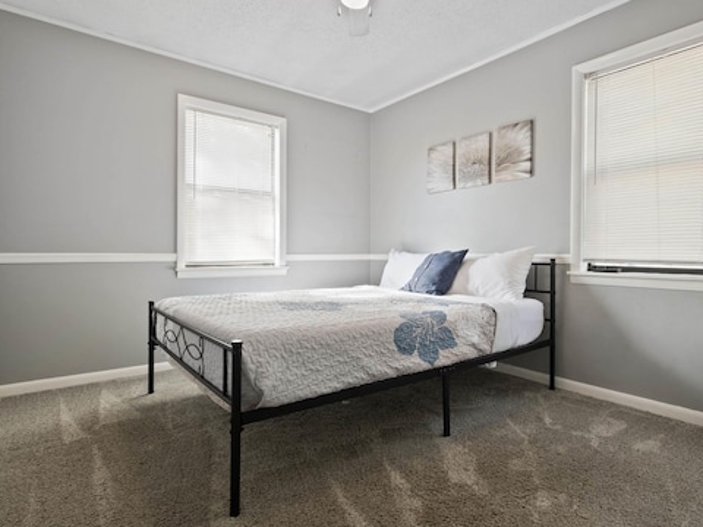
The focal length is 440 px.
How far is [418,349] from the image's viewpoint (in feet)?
7.23

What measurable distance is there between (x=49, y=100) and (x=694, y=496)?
14.0 ft

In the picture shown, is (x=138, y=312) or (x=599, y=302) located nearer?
(x=599, y=302)

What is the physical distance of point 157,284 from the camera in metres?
3.60

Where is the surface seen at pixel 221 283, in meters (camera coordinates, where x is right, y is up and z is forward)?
(-1.10, -0.17, 3.88)

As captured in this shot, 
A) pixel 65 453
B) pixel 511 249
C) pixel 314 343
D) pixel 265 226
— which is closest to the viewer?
pixel 314 343

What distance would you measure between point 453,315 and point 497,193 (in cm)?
146

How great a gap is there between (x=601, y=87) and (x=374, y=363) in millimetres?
2417

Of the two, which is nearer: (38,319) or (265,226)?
(38,319)

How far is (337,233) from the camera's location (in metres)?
4.59

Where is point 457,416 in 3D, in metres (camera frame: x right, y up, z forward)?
(0.63, -0.89, 2.52)

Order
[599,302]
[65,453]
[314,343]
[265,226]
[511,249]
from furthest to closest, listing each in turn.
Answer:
[265,226]
[511,249]
[599,302]
[65,453]
[314,343]

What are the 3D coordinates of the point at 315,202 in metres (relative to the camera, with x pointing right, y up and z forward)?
(-0.35, 0.62, 4.44)

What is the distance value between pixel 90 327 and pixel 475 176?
315 cm

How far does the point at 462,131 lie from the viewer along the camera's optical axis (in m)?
3.69

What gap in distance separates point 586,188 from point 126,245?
3.39m

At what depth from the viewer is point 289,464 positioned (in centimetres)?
199

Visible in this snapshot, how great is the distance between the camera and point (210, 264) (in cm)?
386

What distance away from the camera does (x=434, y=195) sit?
4.00 m

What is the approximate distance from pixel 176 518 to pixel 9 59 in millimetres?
3110

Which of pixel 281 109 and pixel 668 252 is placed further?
pixel 281 109

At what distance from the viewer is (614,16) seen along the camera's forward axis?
105 inches

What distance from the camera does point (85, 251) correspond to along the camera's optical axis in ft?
10.9
